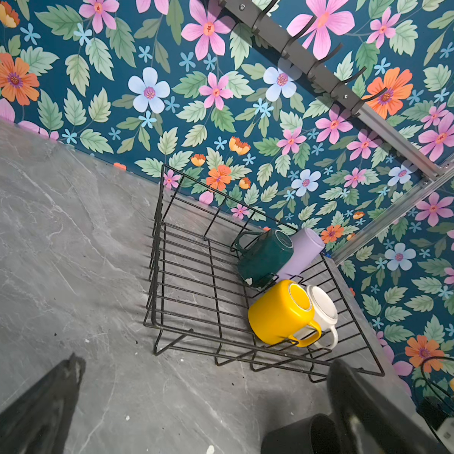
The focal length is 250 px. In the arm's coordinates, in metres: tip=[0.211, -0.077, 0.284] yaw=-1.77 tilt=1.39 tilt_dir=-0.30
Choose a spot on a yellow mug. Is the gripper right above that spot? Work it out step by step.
Yellow mug: at (283, 311)
Spot straight below the gripper: below the image
Gap right in the image ≈ 0.253 m
Gap up in the image ≈ 0.212 m
Image right, in the arm's axes = (cos(yaw), sin(yaw)) = (cos(-1.77), sin(-1.77)) = (-0.198, -0.980)
Image up, in the arm's axes = (-sin(yaw), cos(yaw)) = (0.980, -0.198)
Move = gap right × image right + gap up × image up = 0.253 × (-0.198, -0.980) + 0.212 × (0.980, -0.198) = (0.158, -0.290) m
Goal = tip + move = (0.211, -0.077) + (0.158, -0.290) = (0.369, -0.367) m
Distance to move = √(0.158² + (-0.290)²) = 0.330 m
Lined up (within 0.02 m)? 0.330 ≥ 0.02, so no
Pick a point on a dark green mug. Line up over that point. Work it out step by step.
Dark green mug: at (268, 254)
Spot straight below the gripper: below the image
Gap right in the image ≈ 0.245 m
Gap up in the image ≈ 0.330 m
Image right, in the arm's axes = (cos(yaw), sin(yaw)) = (cos(-1.77), sin(-1.77)) = (-0.198, -0.980)
Image up, in the arm's axes = (-sin(yaw), cos(yaw)) = (0.980, -0.198)
Move = gap right × image right + gap up × image up = 0.245 × (-0.198, -0.980) + 0.330 × (0.980, -0.198) = (0.275, -0.305) m
Goal = tip + move = (0.211, -0.077) + (0.275, -0.305) = (0.486, -0.382) m
Distance to move = √(0.275² + (-0.305)²) = 0.411 m
Lined up already (within 0.02 m)? 0.411 ≥ 0.02, so no
